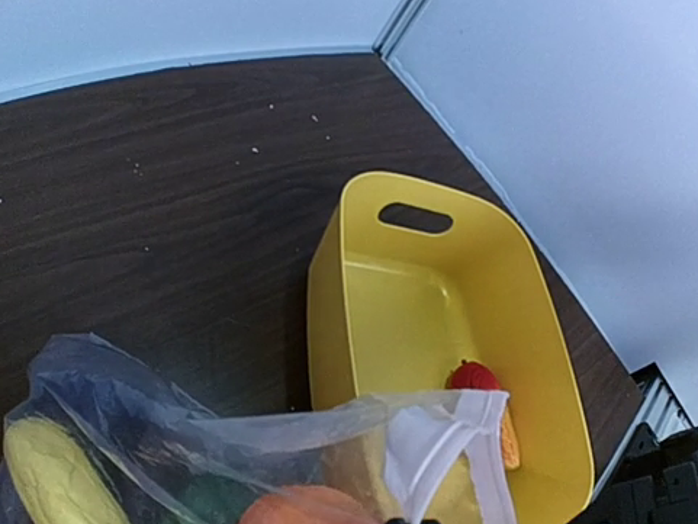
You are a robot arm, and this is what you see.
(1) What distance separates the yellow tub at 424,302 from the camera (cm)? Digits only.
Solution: 51.5
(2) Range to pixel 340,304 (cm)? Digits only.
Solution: 35.1
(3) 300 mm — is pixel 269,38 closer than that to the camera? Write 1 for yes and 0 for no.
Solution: 0
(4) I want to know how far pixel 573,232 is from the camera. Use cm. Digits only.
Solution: 67.9
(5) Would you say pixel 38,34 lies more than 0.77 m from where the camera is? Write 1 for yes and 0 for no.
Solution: 0
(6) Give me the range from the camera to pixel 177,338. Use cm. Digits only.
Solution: 38.7
